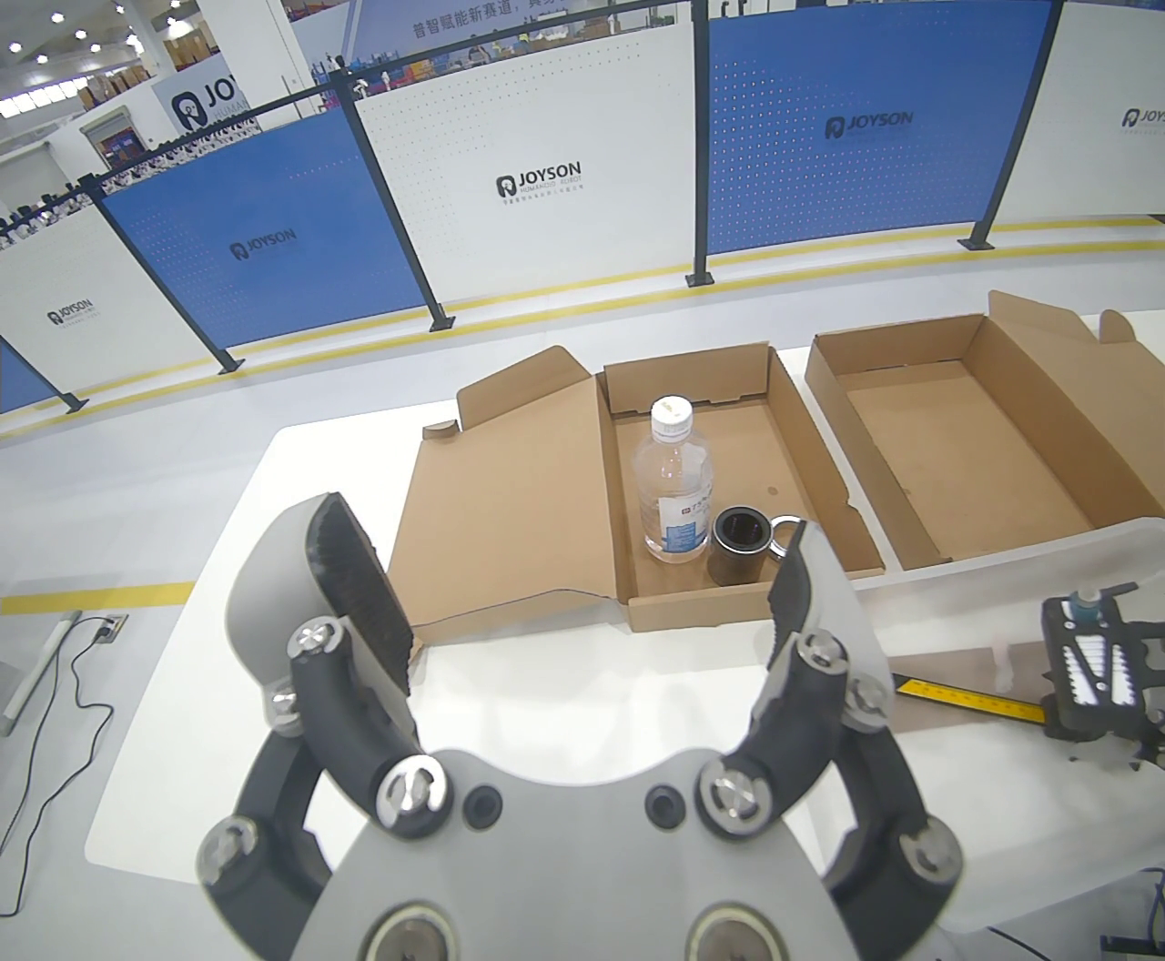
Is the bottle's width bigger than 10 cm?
No
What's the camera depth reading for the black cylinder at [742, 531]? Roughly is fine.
38 cm
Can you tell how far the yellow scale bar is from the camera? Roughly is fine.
33 cm
